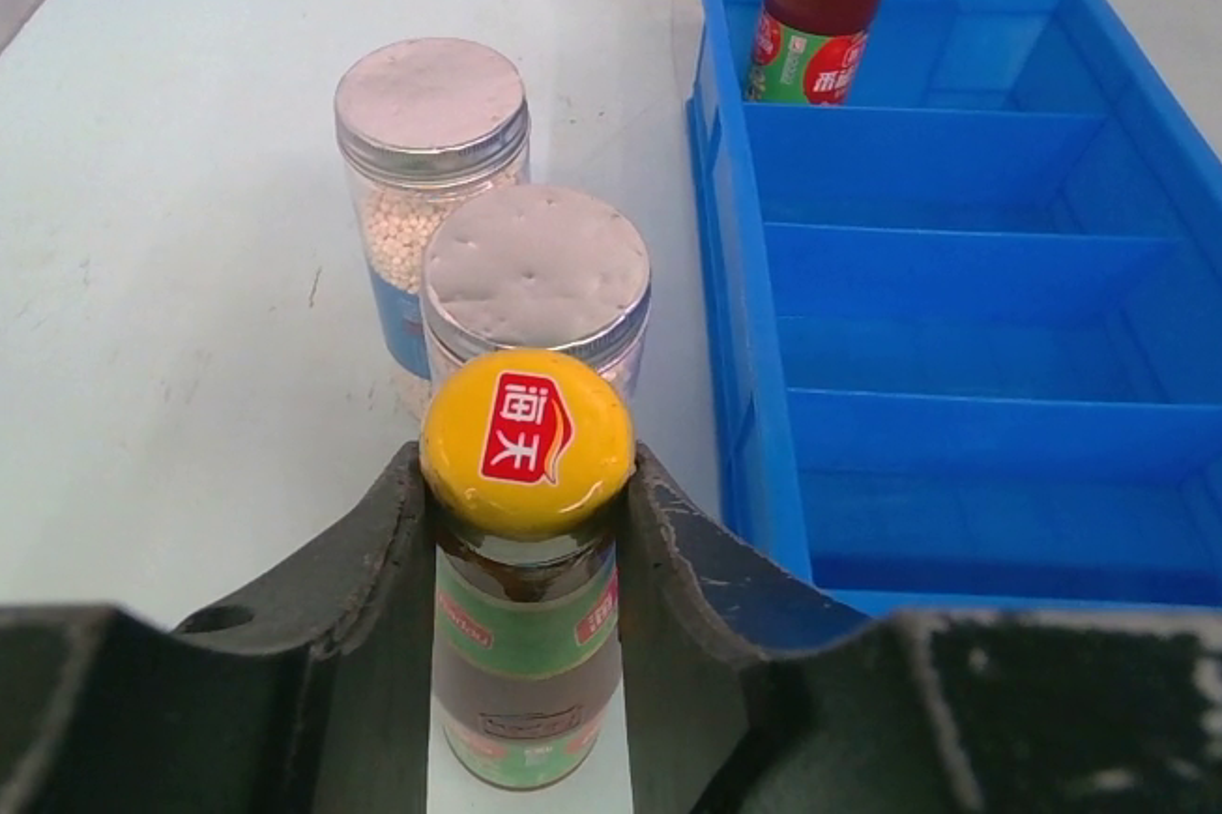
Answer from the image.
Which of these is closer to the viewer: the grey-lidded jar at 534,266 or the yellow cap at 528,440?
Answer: The yellow cap
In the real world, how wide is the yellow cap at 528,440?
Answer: 3.2 centimeters
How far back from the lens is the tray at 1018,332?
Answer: 36.8 centimeters
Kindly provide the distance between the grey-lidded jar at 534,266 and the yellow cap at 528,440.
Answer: 8.5 centimeters
